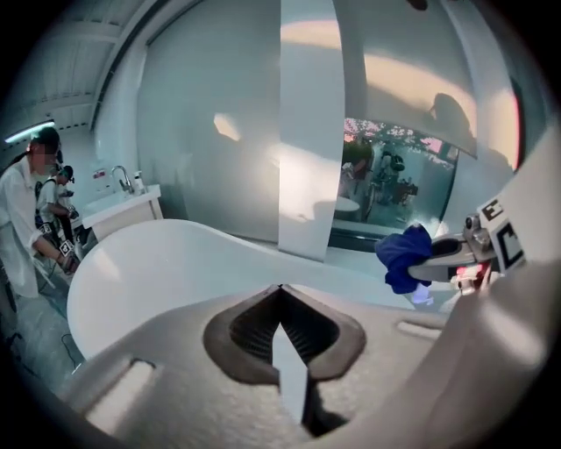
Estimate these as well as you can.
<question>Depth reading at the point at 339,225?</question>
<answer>Around 77.2 cm</answer>
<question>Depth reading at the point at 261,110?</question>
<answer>Around 49.9 cm</answer>
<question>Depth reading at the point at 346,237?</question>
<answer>Around 76.1 cm</answer>
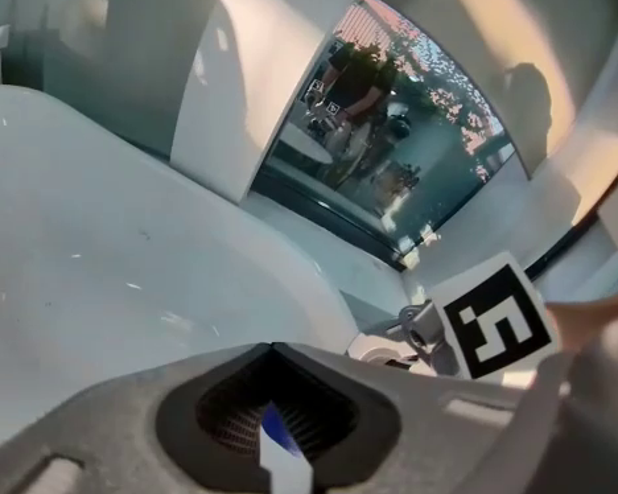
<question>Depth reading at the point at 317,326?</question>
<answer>Around 46.3 cm</answer>
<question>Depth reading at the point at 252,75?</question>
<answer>Around 28.2 cm</answer>
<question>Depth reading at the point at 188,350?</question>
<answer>Around 50.2 cm</answer>
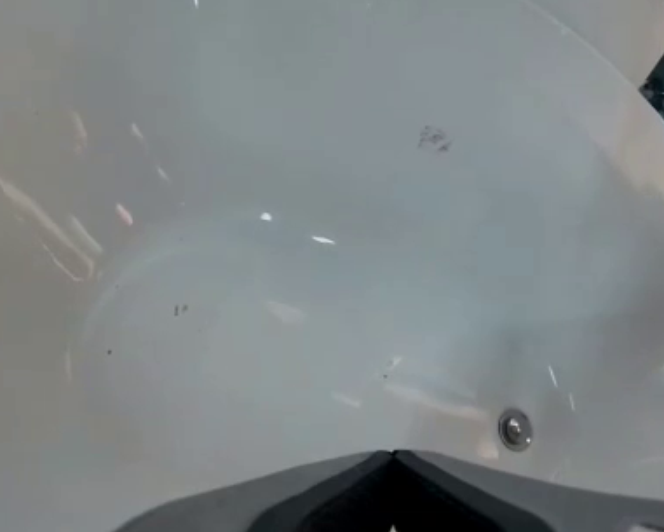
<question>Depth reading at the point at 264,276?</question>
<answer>Around 40.3 cm</answer>
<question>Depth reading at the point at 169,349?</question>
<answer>Around 32.3 cm</answer>
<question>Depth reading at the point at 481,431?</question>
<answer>Around 28.9 cm</answer>
